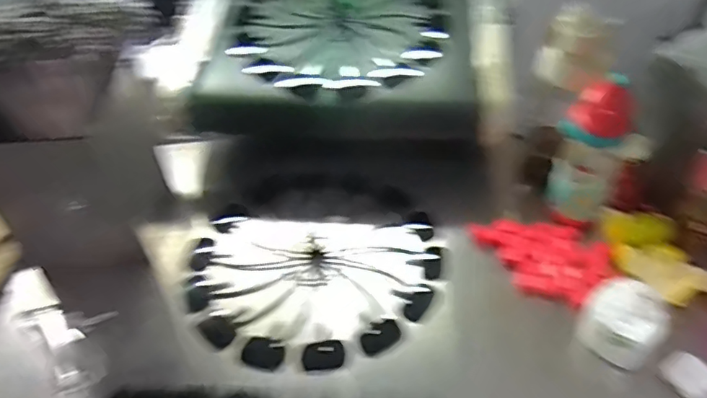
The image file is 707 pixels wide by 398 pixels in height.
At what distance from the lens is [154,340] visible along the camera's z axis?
2.079 feet

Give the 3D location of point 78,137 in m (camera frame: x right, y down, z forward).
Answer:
(-0.282, -0.063, 0.596)

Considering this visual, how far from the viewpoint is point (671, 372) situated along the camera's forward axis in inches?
20.79

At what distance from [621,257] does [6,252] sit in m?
0.769

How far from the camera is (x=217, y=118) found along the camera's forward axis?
2.621ft

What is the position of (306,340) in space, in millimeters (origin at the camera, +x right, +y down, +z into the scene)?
(-52, 163, 620)

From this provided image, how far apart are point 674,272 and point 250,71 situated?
0.637 m

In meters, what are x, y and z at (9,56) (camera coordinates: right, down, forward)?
(-0.289, -0.120, 0.496)

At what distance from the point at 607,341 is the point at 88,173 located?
1.990 feet

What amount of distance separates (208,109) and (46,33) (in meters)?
0.285

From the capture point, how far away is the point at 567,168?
27.96 inches

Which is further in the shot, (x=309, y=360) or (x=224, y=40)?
(x=224, y=40)

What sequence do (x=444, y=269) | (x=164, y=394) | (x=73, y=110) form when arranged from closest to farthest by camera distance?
1. (x=164, y=394)
2. (x=73, y=110)
3. (x=444, y=269)

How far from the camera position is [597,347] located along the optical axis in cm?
54.7

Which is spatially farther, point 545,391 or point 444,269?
point 444,269

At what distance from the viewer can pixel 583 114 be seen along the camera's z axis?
63.1 centimetres

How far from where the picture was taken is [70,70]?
519 millimetres

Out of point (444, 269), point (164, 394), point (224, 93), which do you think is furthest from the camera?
point (224, 93)

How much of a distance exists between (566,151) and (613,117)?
0.106 metres

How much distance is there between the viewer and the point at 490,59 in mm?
776

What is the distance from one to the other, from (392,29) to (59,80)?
46.8cm

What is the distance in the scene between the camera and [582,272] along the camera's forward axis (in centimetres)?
64.3

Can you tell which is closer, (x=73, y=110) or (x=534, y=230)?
(x=73, y=110)
